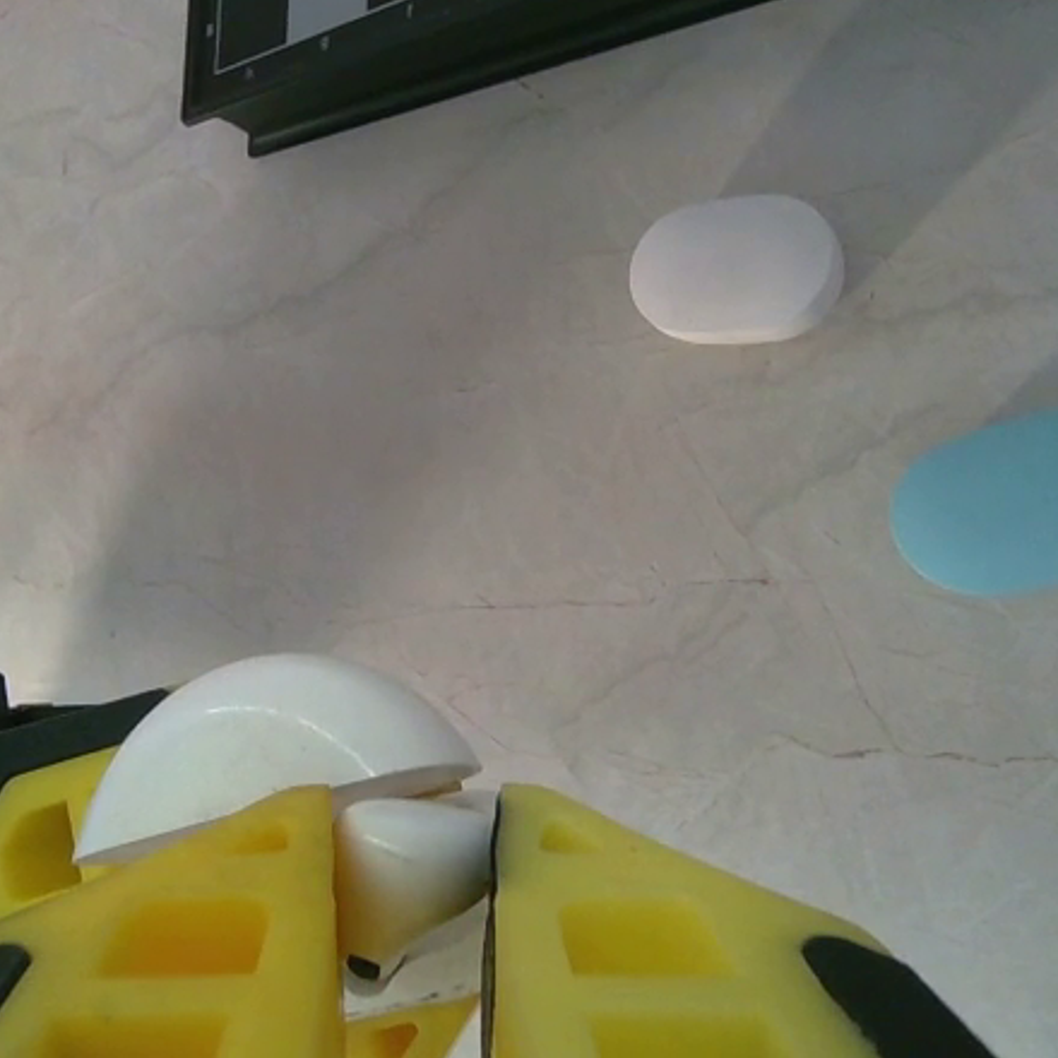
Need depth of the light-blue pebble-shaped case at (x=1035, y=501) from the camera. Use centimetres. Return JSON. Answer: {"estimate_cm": 22.4}
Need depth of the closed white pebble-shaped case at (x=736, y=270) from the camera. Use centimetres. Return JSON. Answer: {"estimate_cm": 27.0}
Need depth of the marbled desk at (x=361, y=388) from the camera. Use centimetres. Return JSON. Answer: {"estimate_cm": 38.3}
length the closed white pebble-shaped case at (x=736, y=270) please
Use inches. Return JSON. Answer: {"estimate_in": 2.4}
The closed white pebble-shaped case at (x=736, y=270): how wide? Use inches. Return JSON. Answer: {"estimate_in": 1.7}
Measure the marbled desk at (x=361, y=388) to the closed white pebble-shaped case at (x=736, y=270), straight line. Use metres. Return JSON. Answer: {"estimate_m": 0.161}
